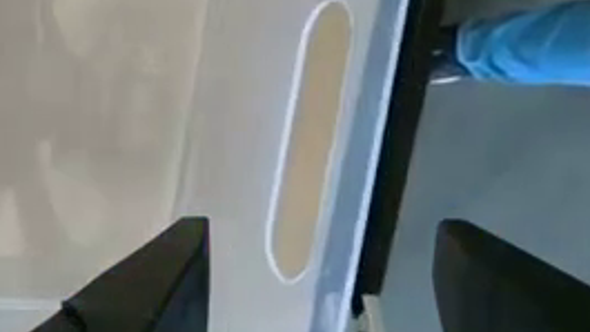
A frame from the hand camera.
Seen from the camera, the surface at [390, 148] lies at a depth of 10.0 inches.
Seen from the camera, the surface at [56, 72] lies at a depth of 7.8 inches.
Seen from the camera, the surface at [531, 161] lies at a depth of 47.1 inches.
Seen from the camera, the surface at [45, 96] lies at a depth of 7.8 inches.
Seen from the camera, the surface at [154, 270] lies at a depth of 3.3 inches.
